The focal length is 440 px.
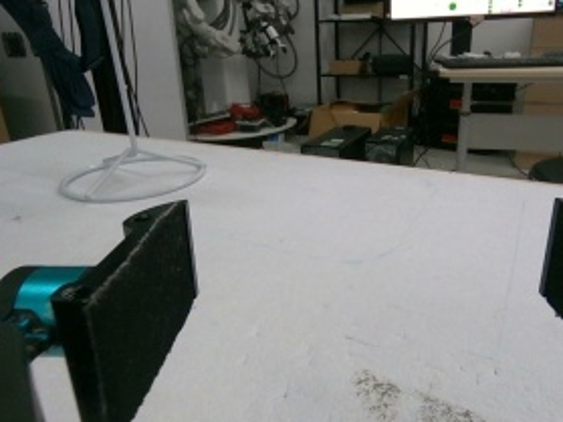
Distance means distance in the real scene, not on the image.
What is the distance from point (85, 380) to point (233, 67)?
11.340ft

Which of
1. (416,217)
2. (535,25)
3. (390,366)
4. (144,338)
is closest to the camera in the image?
(144,338)

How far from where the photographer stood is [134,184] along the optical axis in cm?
44.3

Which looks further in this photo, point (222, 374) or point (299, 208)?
point (299, 208)

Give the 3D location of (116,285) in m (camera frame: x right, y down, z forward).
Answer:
(-0.026, 0.012, 0.071)

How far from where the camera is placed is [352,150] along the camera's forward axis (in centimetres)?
180.4

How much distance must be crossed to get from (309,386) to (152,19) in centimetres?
274.8

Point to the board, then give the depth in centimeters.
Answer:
(420, 406), 16.6 centimeters

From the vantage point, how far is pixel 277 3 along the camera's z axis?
11.390 ft

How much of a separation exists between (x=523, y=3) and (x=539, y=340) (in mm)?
1684

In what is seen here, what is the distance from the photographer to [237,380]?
0.618ft

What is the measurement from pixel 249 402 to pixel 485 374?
0.10m

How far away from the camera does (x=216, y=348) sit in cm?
20.9

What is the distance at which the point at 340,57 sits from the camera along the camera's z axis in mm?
3569

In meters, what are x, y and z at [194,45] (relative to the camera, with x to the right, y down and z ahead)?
(-0.604, -1.169, 3.150)

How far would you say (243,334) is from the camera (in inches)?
8.55

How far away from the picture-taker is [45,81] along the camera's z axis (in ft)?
7.15

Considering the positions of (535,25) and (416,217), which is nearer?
(416,217)
